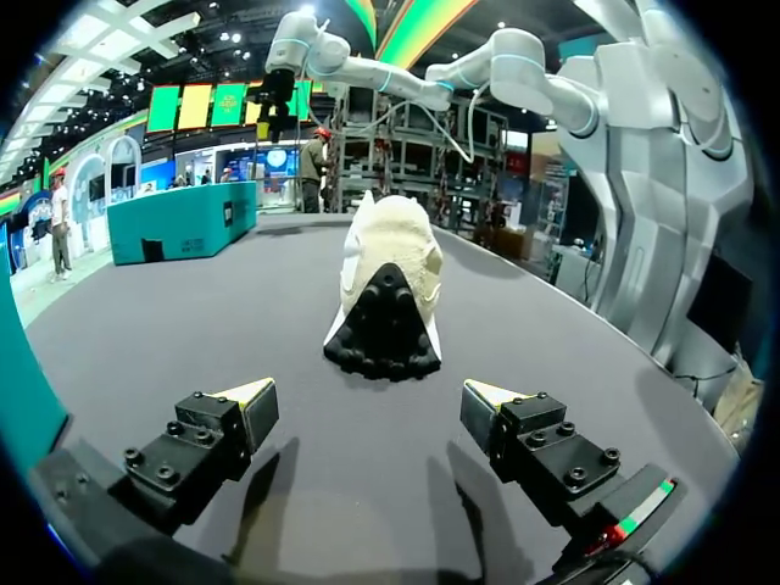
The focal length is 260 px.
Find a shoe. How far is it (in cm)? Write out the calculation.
Location: (383, 335)
Edges: (379, 377), (405, 197)
Span in the image = sqrt((405 - 379)^2 + (377 - 197)^2) = 182 px
True span ≈ 12.5 cm
Depth = focal length * true span / span in the image = 260 * 12.5 / 182 = 17.9 cm
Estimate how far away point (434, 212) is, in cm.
268.2
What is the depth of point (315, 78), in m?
0.545
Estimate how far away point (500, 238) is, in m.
3.237
